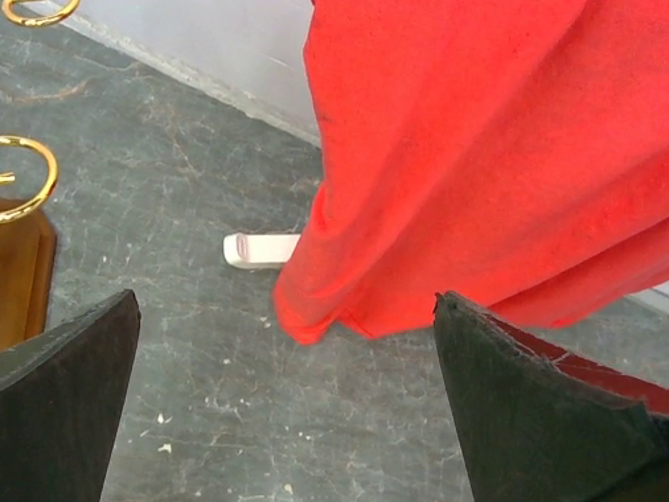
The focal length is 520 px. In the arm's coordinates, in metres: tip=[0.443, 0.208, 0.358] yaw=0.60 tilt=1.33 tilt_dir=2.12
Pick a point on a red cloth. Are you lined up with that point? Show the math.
Red cloth: pixel (512, 93)
Going straight down, the gripper lands at: (216, 432)
Error right in the picture ≈ 0.102 m
Error up in the picture ≈ 0.106 m
Picture right, in the arm's axes = (cos(yaw), sin(yaw)) = (cos(0.60), sin(0.60)) = (0.825, 0.565)
Picture up, in the arm's axes = (-sin(yaw), cos(yaw)) = (-0.565, 0.825)
Move = error right * picture right + error up * picture up = 0.102 * (0.825, 0.565) + 0.106 * (-0.565, 0.825) = (0.024, 0.145) m
New position = tip + move = (0.443, 0.208) + (0.024, 0.145) = (0.467, 0.353) m
Distance to move = sqrt(0.024^2 + 0.145^2) = 0.147 m
Lined up (within 0.02 m)? 0.147 >= 0.02, so no
